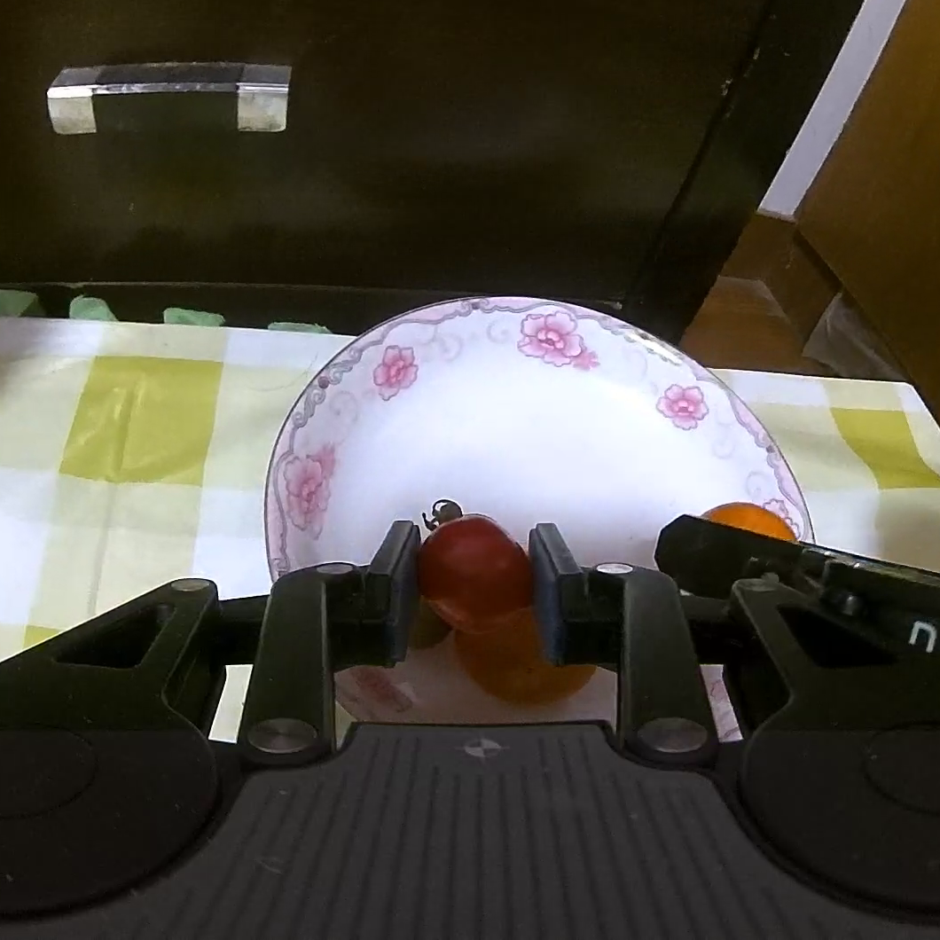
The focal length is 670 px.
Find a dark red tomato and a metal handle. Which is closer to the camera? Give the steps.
Dark red tomato: at (475, 573), depth ≈ 13.7 cm
Metal handle: at (121, 97), depth ≈ 19.2 cm
Comparison: 13.7 < 19.2
Closer to the camera: dark red tomato
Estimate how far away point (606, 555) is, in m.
0.226
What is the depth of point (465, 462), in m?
0.239
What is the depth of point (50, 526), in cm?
19.0
